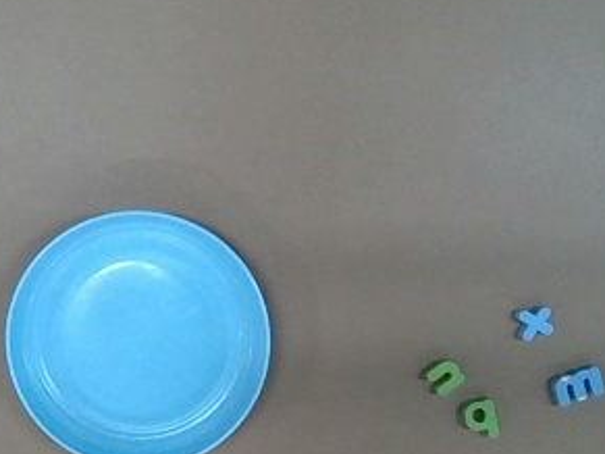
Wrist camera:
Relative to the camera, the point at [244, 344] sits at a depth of 62 cm.
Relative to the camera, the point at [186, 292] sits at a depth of 61 cm.
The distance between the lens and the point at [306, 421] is 64 cm.
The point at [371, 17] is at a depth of 63 cm.
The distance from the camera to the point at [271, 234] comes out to 63 cm.
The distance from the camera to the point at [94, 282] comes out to 60 cm.
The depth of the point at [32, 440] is 61 cm.
